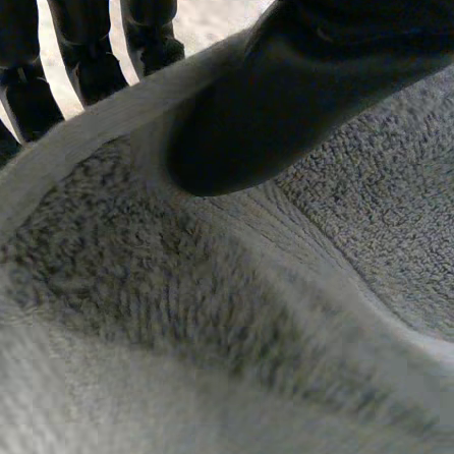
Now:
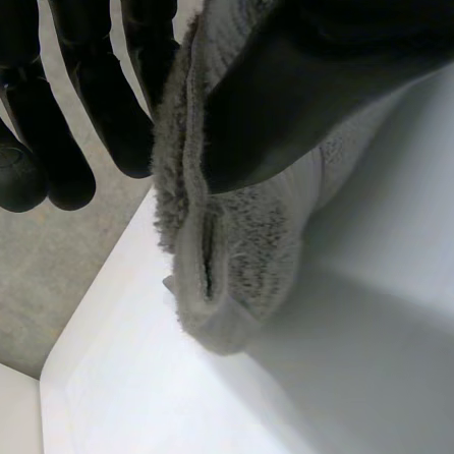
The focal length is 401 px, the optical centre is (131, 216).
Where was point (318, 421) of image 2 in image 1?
out of view
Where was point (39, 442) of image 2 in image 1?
out of view
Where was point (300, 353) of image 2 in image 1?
out of view
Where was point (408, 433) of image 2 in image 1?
out of view
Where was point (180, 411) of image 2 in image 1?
out of view
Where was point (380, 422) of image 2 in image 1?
out of view
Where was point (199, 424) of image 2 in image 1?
out of view
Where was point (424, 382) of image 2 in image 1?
out of view
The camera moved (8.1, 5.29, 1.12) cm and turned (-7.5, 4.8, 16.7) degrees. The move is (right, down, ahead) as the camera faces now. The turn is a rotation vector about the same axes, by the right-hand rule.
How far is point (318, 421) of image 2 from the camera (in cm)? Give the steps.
In image 1: out of view, so can't triangulate
Depth by eye ≈ 21.0 cm
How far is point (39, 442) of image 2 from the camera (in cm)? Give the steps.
In image 1: out of view, so can't triangulate
Depth by eye ≈ 53.4 cm
